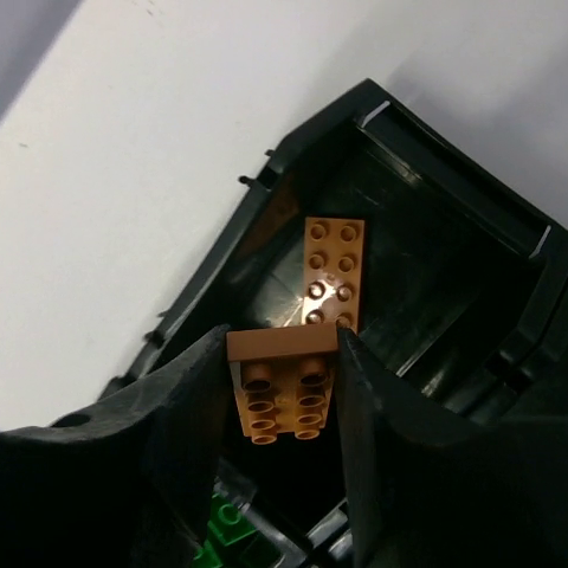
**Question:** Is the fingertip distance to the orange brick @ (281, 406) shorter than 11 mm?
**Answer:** No

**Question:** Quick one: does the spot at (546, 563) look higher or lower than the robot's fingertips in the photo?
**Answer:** Lower

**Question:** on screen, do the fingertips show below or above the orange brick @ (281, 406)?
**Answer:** Above

